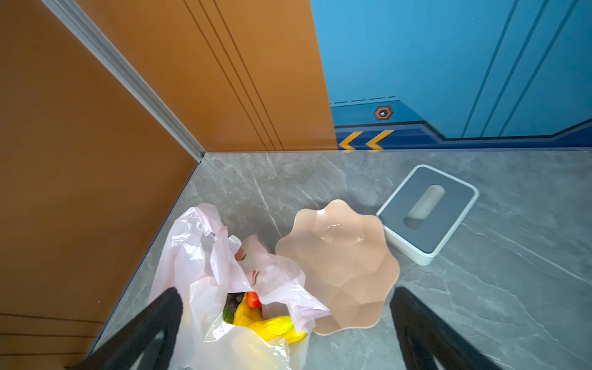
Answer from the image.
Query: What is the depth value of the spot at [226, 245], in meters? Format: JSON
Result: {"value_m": 0.341}
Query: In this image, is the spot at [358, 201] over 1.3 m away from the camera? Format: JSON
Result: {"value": false}
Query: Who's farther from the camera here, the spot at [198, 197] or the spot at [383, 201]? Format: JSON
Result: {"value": "spot at [198, 197]"}
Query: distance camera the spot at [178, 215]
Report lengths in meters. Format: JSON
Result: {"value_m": 0.751}
